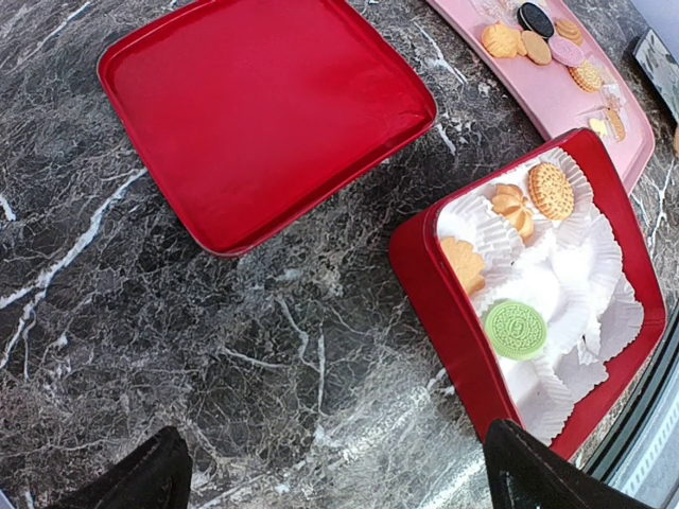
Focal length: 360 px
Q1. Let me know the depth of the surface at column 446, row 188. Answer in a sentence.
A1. Its depth is about 24.3 centimetres.

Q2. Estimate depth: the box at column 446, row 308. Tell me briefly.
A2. Estimated at 18.5 centimetres.

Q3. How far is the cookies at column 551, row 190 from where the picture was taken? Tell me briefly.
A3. 24.4 centimetres or so.

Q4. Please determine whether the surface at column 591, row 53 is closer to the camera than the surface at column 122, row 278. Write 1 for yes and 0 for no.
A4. 0

